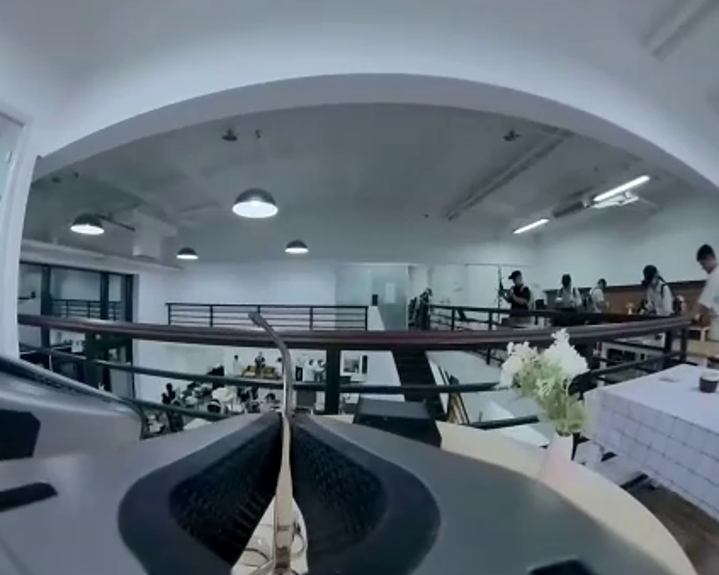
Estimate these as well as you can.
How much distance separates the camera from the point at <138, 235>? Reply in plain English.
In this image, the depth of the point at <138, 235> is roughly 336.9 centimetres.
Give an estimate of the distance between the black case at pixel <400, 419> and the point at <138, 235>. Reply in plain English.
The real-world distance between the black case at pixel <400, 419> and the point at <138, 235> is approximately 494.1 centimetres.
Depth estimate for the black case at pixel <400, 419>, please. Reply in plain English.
The estimated depth of the black case at pixel <400, 419> from the camera is 59.7 centimetres.
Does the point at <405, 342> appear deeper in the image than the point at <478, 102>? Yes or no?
No.
